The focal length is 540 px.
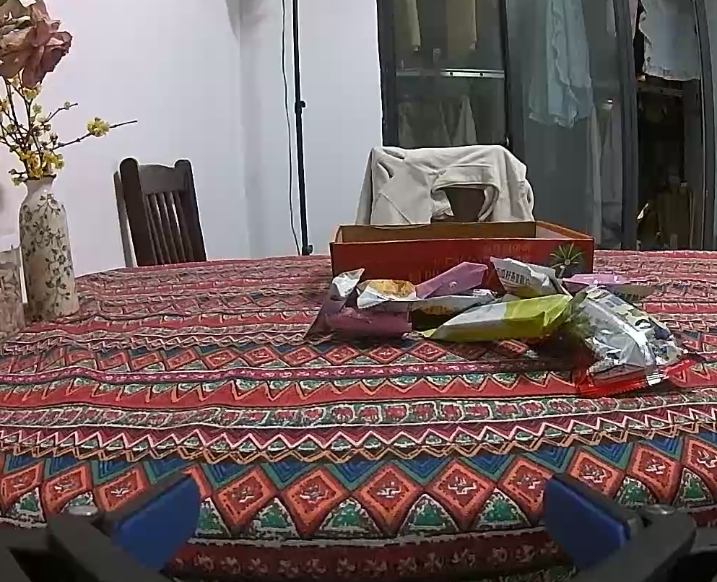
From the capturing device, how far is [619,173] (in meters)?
2.48

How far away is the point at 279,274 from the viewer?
2.718ft

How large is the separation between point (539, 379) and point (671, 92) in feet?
11.09

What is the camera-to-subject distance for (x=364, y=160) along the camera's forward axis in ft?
7.23

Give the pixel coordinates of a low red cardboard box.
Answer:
(459, 253)

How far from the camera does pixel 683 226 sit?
11.594 feet

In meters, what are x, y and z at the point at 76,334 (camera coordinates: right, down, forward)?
(-0.322, 0.043, 0.556)

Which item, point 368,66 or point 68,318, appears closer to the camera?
point 68,318

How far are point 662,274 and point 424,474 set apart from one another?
66.5 cm

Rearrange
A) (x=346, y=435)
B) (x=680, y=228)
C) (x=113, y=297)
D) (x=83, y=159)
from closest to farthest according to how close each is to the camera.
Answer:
(x=346, y=435) → (x=113, y=297) → (x=83, y=159) → (x=680, y=228)

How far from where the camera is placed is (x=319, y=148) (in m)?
2.19

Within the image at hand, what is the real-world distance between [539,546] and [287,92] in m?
2.14

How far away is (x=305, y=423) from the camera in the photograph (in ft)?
1.06

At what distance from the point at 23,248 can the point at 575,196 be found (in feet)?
8.72

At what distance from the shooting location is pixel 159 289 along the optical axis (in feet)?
2.52

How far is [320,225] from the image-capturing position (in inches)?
87.68

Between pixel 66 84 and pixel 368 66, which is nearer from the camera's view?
pixel 66 84

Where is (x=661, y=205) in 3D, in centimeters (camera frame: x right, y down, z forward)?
(230.7, -70.8, 365.0)
